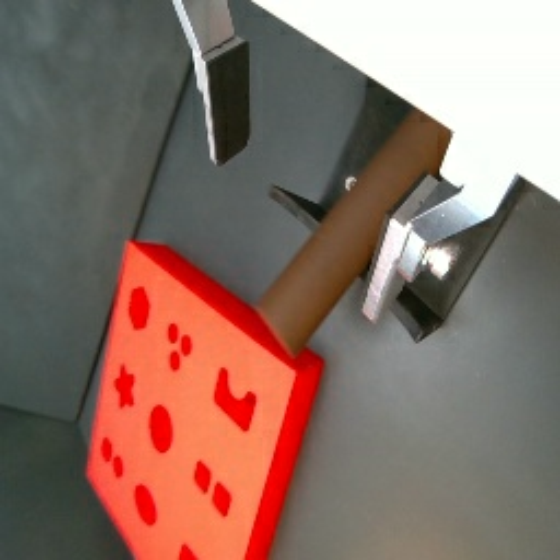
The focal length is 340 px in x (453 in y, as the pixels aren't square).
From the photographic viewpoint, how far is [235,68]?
0.128 meters

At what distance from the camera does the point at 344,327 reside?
284 millimetres

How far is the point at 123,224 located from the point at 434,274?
1.187 feet

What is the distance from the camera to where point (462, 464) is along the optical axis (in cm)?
23.4

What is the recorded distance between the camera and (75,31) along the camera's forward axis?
0.355 metres

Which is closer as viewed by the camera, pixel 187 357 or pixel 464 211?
pixel 464 211

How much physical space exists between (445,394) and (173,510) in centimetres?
25.6

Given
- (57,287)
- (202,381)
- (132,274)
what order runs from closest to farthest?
(202,381), (132,274), (57,287)

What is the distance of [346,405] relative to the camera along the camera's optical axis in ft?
0.924

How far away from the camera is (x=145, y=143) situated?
1.321 ft

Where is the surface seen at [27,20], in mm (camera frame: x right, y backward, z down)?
(-251, -347, -200)

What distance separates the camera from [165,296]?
335 mm

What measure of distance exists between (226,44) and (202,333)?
0.697 ft

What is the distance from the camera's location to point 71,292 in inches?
17.81

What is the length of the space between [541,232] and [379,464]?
164 mm

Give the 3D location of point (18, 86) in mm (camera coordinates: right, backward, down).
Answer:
(-274, -365, -158)

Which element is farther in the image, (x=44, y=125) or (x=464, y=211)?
(x=44, y=125)

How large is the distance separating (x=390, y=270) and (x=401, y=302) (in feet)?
0.302

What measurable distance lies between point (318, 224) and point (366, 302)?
0.347ft

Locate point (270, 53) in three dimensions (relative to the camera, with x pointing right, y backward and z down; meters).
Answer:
(-0.003, -0.327, -0.165)

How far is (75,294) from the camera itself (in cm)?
45.4

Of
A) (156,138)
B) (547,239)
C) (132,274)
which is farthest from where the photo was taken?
(156,138)

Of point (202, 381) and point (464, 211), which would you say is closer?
point (464, 211)
